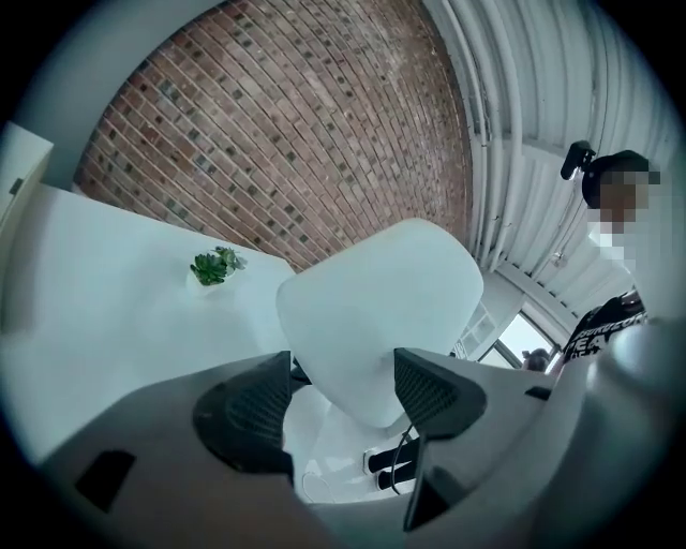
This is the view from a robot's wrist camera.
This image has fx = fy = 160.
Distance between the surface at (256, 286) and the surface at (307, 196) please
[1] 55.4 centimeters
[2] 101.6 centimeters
[1] 55.4 centimeters
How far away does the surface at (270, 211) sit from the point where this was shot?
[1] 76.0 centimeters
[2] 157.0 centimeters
[1] 76.0 centimeters
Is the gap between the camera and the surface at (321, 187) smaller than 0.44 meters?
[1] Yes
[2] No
[2] No
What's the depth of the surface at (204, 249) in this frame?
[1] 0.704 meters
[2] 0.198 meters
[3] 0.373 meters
[3] 0.373 meters
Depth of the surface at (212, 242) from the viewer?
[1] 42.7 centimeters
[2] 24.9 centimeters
[1] 42.7 centimeters
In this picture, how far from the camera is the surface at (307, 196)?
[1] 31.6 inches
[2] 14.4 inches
[1] 31.6 inches
